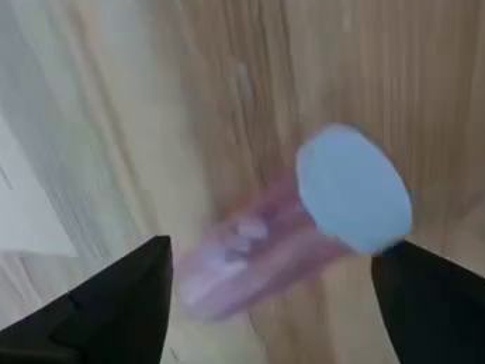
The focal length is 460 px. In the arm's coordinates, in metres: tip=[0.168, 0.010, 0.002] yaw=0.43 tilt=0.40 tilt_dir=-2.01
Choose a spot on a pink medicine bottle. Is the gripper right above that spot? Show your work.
Pink medicine bottle: pixel (288, 236)
Where the gripper would land: (283, 223)
Gap right in the picture ≈ 0.002 m
Gap up in the picture ≈ -0.004 m
Picture right, in the arm's axes = (cos(yaw), sin(yaw)) = (cos(0.43), sin(0.43)) = (0.909, 0.417)
Picture up, in the arm's axes = (-sin(yaw), cos(yaw)) = (-0.417, 0.909)
Move = gap right × picture right + gap up × picture up = 0.002 × (0.909, 0.417) + (-0.004) × (-0.417, 0.909) = (0.003, -0.003) m
New position = tip + move = (0.168, 0.010) + (0.003, -0.003) = (0.171, 0.007) m
Distance to move = √(0.003² + (-0.003)²) = 0.004 m
Lined up (within 0.02 m)? 0.004 < 0.02, so yes
